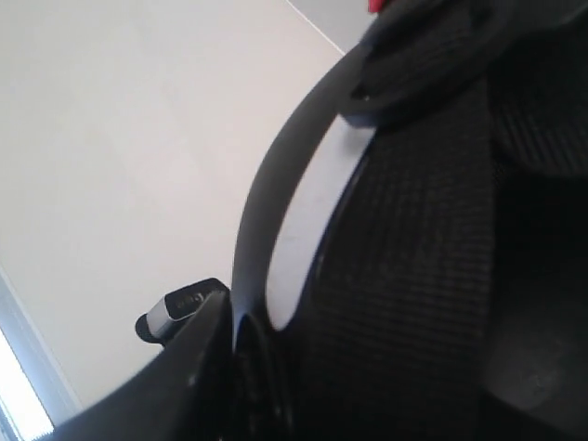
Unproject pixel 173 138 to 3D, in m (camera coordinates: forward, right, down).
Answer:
(0.794, -0.211, -0.143)

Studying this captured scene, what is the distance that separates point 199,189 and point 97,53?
33.4 centimetres

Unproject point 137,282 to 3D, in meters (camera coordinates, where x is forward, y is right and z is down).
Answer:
(0.752, -0.254, 0.101)

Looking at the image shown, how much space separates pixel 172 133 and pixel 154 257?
0.218m

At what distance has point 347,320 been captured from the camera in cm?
6.5

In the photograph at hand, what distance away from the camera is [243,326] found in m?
0.094

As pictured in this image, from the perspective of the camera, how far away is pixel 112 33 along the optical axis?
0.844m

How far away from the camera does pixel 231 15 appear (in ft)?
2.732

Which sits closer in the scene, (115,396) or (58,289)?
(115,396)

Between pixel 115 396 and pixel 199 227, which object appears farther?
pixel 199 227

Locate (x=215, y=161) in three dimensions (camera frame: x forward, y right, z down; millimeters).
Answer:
(781, -134, -102)

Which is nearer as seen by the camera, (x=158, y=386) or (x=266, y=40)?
(x=158, y=386)

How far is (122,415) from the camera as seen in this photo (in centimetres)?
6.7

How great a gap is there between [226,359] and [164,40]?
849mm

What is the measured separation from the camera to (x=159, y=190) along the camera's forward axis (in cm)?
77.9

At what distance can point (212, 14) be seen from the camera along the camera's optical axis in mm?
835

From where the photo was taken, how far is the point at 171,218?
768mm

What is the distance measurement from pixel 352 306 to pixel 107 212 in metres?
0.788

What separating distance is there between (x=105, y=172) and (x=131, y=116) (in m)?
0.109

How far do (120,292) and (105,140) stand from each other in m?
0.270

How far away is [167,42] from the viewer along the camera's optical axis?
830 millimetres
